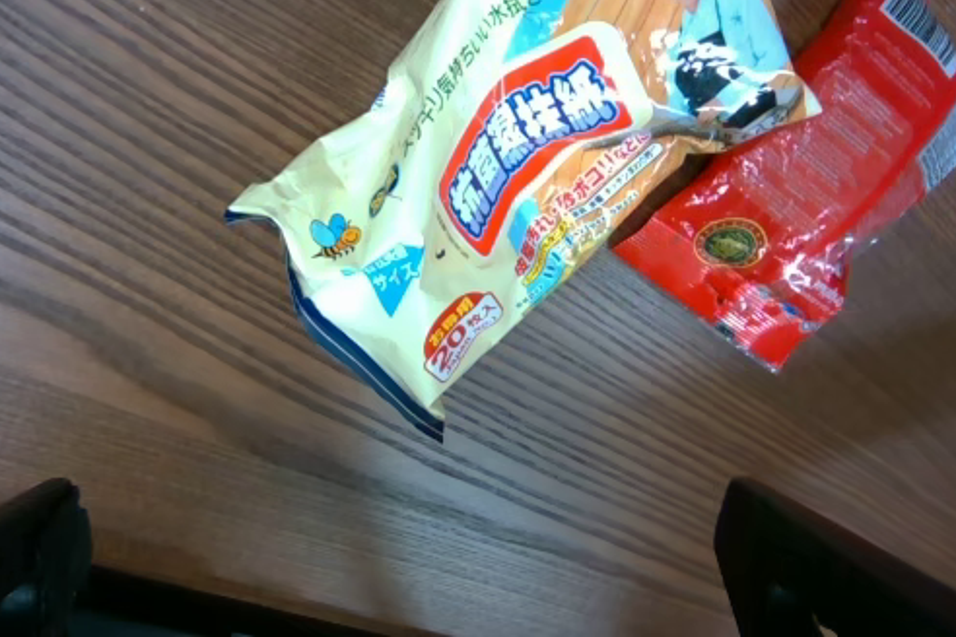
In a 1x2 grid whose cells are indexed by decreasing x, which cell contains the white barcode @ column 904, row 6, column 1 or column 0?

column 0

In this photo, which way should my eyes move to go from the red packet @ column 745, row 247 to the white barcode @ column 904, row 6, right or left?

right

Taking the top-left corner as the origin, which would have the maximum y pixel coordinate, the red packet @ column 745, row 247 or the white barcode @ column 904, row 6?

the red packet

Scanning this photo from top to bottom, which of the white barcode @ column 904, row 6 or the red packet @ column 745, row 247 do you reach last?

the red packet

